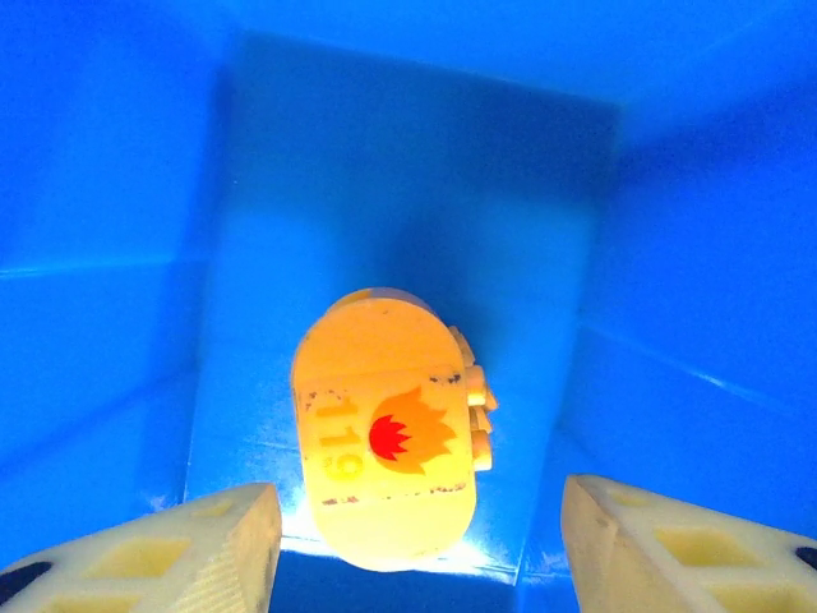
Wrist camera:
| fingertip aim correction toward the orange lego (millimetres; positive means left and up) | (5, 9) |
| depth of the orange lego (millimetres) | 107 |
